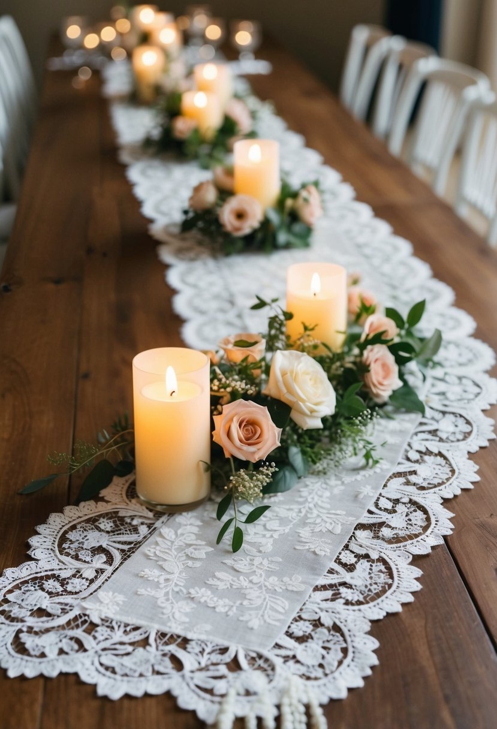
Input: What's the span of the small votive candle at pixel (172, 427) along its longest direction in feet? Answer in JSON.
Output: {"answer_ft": 0.5}
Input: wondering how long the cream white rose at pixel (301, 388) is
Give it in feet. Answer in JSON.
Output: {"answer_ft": 0.3}
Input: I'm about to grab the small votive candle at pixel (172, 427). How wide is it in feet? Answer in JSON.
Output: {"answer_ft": 0.2}
